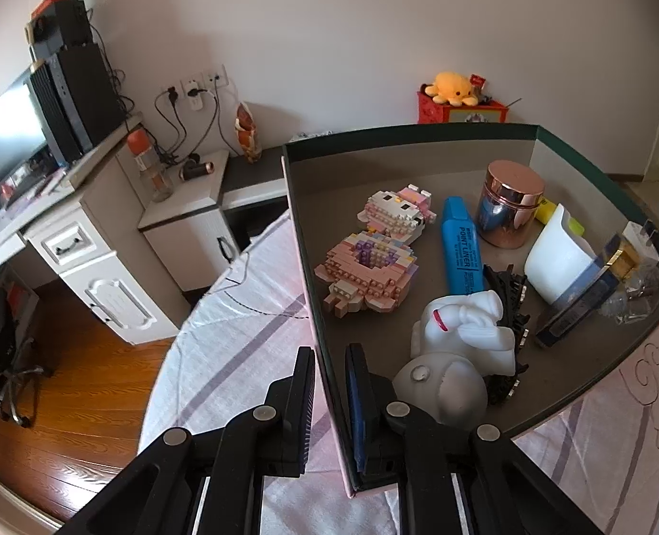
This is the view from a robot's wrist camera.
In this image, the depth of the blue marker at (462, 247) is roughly 178 mm.
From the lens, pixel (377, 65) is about 916 mm away.
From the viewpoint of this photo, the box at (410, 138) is 234 mm away.
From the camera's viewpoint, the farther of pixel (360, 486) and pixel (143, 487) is pixel (360, 486).
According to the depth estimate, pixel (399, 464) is 63 mm from the camera.
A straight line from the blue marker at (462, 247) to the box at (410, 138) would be 116 mm long.
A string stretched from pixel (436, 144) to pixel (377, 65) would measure 945 mm.
